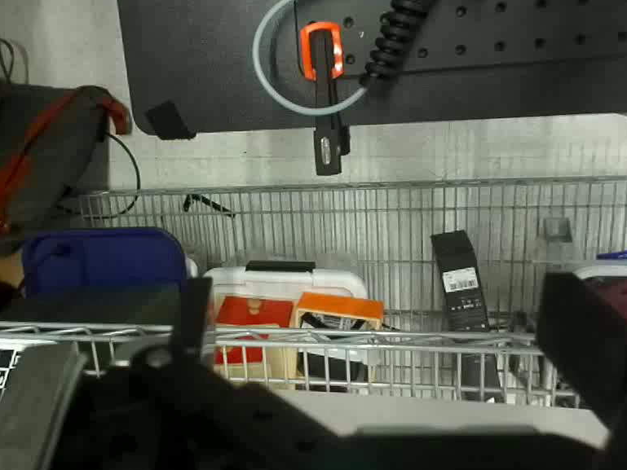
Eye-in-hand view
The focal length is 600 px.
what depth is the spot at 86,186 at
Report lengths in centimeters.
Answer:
It's 126.1 centimeters away.
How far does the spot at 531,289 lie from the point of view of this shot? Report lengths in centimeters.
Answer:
About 109.6 centimeters.
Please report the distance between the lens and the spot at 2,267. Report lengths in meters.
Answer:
It's about 1.086 meters away.
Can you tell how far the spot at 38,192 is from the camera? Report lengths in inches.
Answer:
43.6 inches or so.
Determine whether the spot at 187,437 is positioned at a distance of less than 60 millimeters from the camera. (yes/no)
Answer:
no
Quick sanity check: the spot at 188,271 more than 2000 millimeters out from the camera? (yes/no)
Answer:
no
